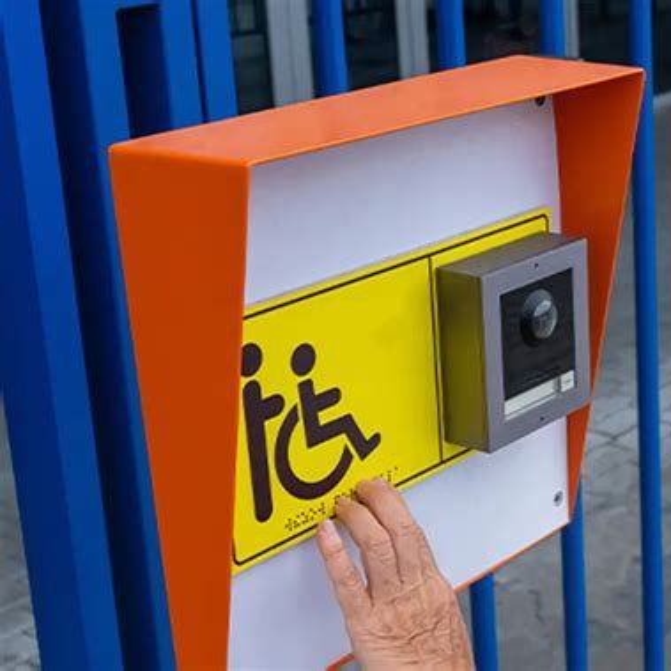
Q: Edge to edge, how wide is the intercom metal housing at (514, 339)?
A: about 0.1 metres
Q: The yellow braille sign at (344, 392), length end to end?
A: about 0.3 metres
